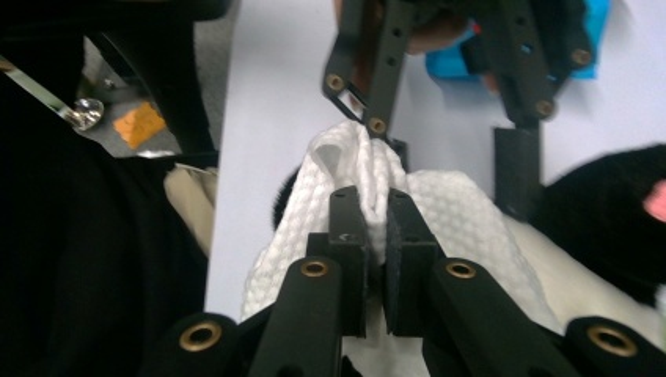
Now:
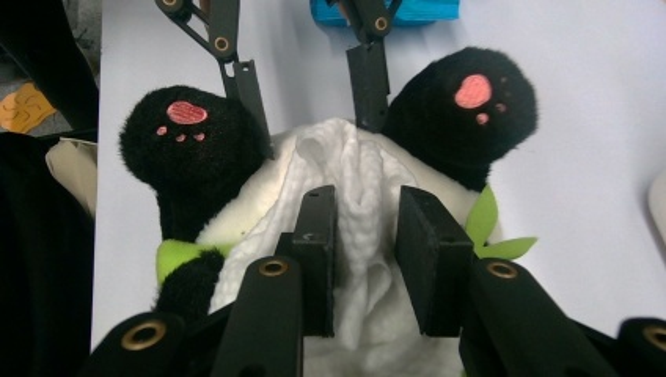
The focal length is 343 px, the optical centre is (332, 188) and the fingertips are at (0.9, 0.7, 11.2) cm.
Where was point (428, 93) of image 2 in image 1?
[607, 195]
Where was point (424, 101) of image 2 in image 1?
[603, 204]
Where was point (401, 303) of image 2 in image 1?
out of view
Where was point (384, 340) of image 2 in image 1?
out of view
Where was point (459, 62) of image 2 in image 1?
[652, 162]
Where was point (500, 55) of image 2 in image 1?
out of view
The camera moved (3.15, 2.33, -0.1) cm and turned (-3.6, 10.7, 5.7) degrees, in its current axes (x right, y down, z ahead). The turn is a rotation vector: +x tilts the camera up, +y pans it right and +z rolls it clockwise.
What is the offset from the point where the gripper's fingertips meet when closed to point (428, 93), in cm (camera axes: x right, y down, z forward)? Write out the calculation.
Same point in image 1: (607, 195)
Lens distortion: small
Without the rotation = (607, 195) rotated by (3.6, -10.7, -5.7) degrees = (514, 153)
Shift in x = 514 − 428 = 86 px
Pixels from centre = 514 − 332 = 182 px
Depth = (focal length × move right − pixels from centre × move ahead) / shift = (343 × 3.15 − 182 × (-0.1)) / 86 = (1080.45 − (-18.2)) / 86 = 1098.65 / 86 = 12.8 cm
Right of the camera = (x − centre x) × depth / focal length = (428 − 332) × 12.8 / 343 = 3.6 cm
Down from the camera = (y − centre y) × depth / focal length = (93 − 188) × 12.8 / 343 = -3.5 cm
Offset = (right, down, depth) − fingertips = (3.6, -3.5, 12.8) − (0.9, 0.7, 11.2) = (2.7, -4.2, 1.6) cm
Would the fingertips close on that exact spot? no
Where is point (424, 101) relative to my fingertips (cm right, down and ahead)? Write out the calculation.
Same point in image 1: (603, 204)
Lens distortion: small
Without the rotation = (603, 204) rotated by (3.6, -10.7, -5.7) degrees = (511, 161)
Shift in x = 511 − 424 = 87 px
Pixels from centre = 511 − 332 = 179 px
Depth = (focal length × move right − pixels from centre × move ahead) / shift = (343 × 3.15 − 179 × (-0.1)) / 87 = (1080.45 − (-17.9)) / 87 = 1098.35 / 87 = 12.6 cm
Right of the camera = (x − centre x) × depth / focal length = (424 − 332) × 12.6 / 343 = 3.4 cm
Down from the camera = (y − centre y) × depth / focal length = (101 − 188) × 12.6 / 343 = -3.2 cm
Offset = (right, down, depth) − fingertips = (3.4, -3.2, 12.6) − (0.9, 0.7, 11.2) = (2.5, -3.9, 1.4) cm
Would the fingertips close on that exact spot? no
